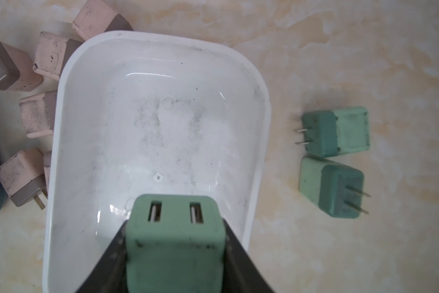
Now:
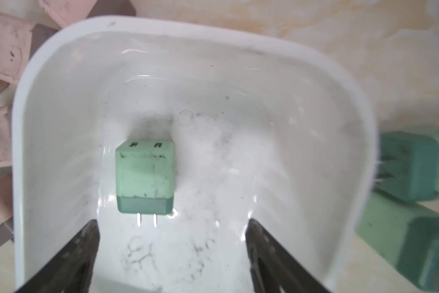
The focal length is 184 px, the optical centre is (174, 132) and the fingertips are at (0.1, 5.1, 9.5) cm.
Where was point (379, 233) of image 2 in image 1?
[309, 185]
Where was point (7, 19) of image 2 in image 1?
[51, 35]
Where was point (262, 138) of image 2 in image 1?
[222, 118]
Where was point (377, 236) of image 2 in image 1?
[309, 187]
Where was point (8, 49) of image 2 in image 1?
[49, 54]
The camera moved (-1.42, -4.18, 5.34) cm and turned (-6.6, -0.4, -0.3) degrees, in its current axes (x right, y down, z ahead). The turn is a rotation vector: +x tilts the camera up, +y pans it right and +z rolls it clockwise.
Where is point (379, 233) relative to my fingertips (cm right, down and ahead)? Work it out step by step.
Match in image 1: (309, 185)
Lens distortion: small
Without the rotation = (309, 185) rotated by (6.6, 0.4, 0.3) degrees = (307, 164)
Parallax in x = 307 - 379 = -72 px
Pixels from centre = 307 - 174 = 133 px
Depth = (focal length * move right - pixels from centre * move ahead) / parallax = (184 * (-1.42) - 133 * 5.34) / (-72) = (-261.28 - 710.22) / (-72) = -971.5 / (-72) = 13.5 cm
Right of the camera ~ 15.2 cm
Down from the camera ~ 7.0 cm
From the fingertips = (right, down, depth) - fingertips = (15.2, 7.0, 13.5) - (0.1, 5.1, 9.5) = (15.1, 1.9, 4.0) cm
Between the fingers? no
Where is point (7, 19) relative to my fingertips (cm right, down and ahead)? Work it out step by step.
Match in image 1: (51, 35)
Lens distortion: small
Without the rotation = (51, 35) rotated by (6.6, 0.4, 0.3) degrees = (45, 6)
Parallax in x = 45 - 7 = 38 px
Pixels from centre = 45 - 174 = -129 px
Depth = (focal length * move right - pixels from centre * move ahead) / parallax = (184 * (-1.42) - (-129) * 5.34) / 38 = (-261.28 - (-688.86)) / 38 = 427.58 / 38 = 11.3 cm
Right of the camera ~ -10.3 cm
Down from the camera ~ -6.5 cm
From the fingertips = (right, down, depth) - fingertips = (-10.3, -6.5, 11.3) - (0.1, 5.1, 9.5) = (-10.4, -11.6, 1.8) cm
Between the fingers? no
